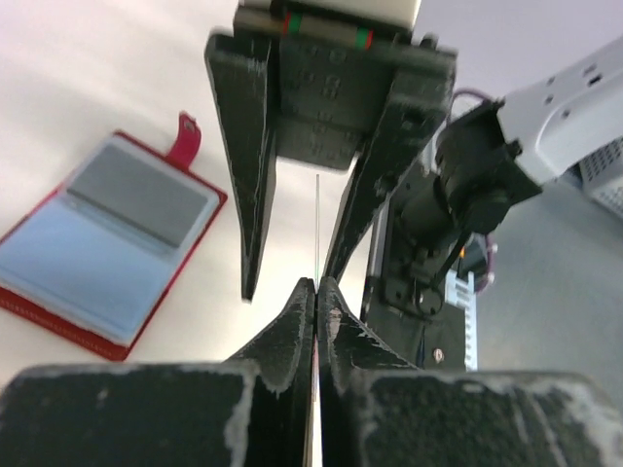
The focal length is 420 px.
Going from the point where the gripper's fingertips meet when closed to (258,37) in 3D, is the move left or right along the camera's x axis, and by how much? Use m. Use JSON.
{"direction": "left", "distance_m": 0.020}

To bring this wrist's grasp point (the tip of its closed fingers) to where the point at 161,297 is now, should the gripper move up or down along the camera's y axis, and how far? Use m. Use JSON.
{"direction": "down", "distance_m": 0.025}

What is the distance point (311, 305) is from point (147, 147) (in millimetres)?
280

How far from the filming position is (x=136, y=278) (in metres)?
0.287

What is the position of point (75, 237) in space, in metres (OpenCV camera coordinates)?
(-0.156, 0.003, 0.281)

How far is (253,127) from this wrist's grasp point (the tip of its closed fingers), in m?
0.064

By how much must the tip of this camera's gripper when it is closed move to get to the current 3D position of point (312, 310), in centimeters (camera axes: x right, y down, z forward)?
(-0.2, 0.1, -3.9)

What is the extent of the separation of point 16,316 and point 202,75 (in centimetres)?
27.2

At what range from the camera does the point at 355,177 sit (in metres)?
0.172

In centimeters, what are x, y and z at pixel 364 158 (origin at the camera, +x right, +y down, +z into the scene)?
(2.1, -3.0, 16.5)

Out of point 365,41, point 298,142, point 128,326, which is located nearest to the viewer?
point 365,41

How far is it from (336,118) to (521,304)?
393mm

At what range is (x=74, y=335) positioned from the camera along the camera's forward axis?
260mm

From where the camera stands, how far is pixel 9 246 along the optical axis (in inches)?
10.30

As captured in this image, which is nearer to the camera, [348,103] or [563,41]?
[348,103]

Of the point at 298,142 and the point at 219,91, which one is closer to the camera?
the point at 219,91

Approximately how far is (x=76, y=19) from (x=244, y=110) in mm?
327

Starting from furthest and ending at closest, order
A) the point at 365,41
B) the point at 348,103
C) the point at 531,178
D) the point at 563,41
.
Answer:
the point at 563,41
the point at 531,178
the point at 348,103
the point at 365,41

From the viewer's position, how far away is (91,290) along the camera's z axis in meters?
0.270

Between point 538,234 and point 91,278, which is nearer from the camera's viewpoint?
point 91,278

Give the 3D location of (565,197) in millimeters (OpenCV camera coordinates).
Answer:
(396, -57, 643)

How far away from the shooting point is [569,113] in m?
0.287

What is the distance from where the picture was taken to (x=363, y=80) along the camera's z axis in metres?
0.151

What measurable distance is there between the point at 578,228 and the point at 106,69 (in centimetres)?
64.3

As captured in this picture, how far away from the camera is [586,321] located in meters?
0.510

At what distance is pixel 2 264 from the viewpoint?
0.838 ft

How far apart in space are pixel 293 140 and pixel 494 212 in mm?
209
